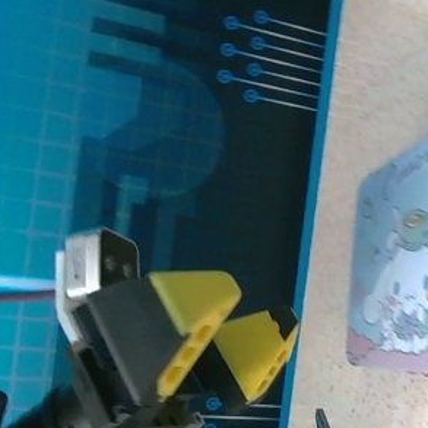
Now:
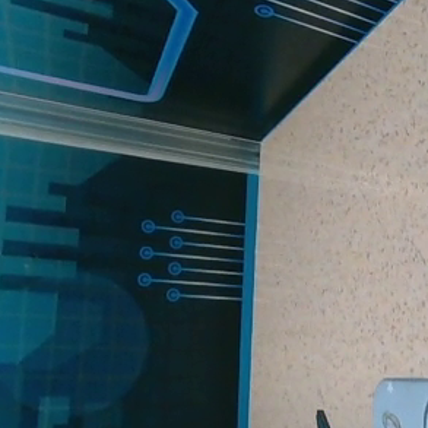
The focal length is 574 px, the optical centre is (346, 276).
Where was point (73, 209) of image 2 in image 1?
out of view
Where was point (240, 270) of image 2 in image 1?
[317, 81]
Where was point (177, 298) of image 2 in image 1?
[254, 100]
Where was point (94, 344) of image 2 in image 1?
[173, 132]
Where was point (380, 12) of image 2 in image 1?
out of view
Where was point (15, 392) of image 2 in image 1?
[99, 166]
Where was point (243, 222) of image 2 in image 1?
[324, 32]
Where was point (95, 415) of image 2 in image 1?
[170, 200]
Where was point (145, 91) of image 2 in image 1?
out of view
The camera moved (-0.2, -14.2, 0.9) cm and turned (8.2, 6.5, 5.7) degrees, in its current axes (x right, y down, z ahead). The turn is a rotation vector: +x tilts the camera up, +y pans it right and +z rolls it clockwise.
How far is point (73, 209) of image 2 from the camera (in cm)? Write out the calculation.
In image 1: out of view, so can't triangulate
Depth by eye ≈ 73.6 cm
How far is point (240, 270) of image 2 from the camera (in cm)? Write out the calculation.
In image 1: (317, 81)
Lens distortion: small
Corrected for the turn = (317, 81) rotated by (-8.2, -6.5, -5.7) degrees = (238, 174)
Parallax in y = 174 - 270 = -96 px
Pixels from centre = 174 - 276 = -102 px
Depth = (focal length × move down - pixels from centre × move ahead) / parallax = (574 × (-14.2) - (-102) × 0.9) / (-96) = (-8150.8 - (-91.8)) / (-96) = -8059 / (-96) = 83.9 cm
